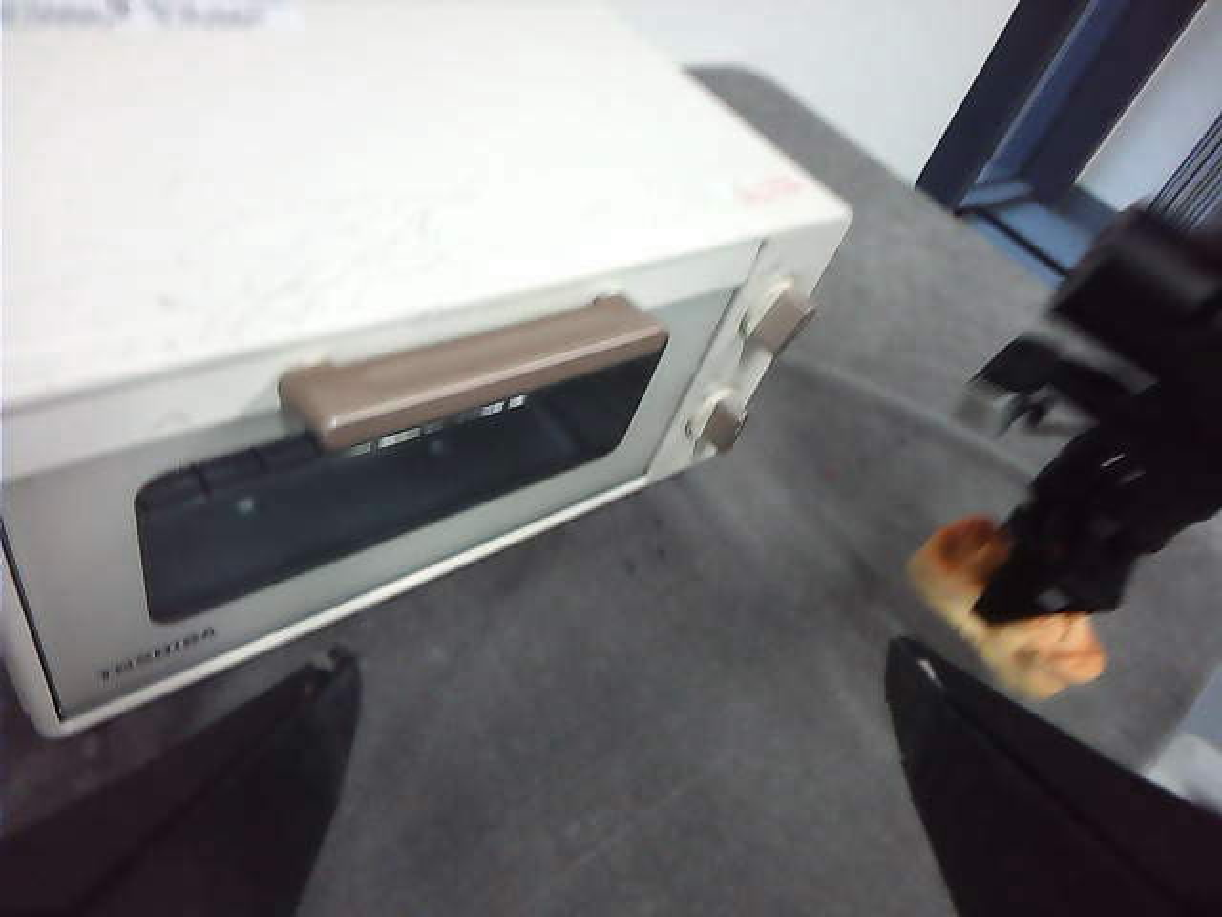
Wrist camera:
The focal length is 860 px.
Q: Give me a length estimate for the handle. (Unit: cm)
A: 13.5cm
